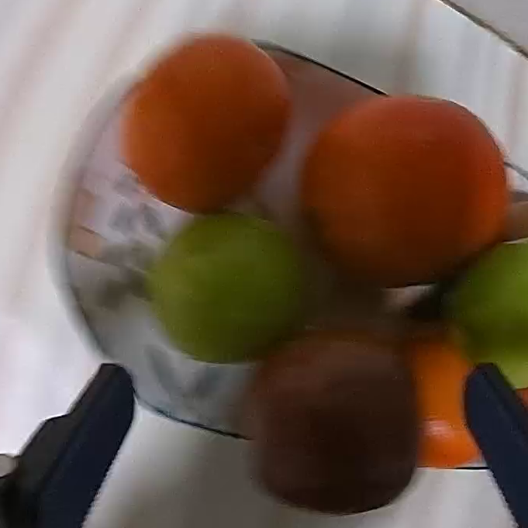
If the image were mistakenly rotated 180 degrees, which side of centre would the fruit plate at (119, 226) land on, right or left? right
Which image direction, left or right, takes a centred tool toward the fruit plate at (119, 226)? left
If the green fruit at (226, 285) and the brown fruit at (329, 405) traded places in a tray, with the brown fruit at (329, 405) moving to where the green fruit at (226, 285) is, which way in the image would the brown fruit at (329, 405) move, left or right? left
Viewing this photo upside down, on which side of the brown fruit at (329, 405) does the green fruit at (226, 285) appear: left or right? right
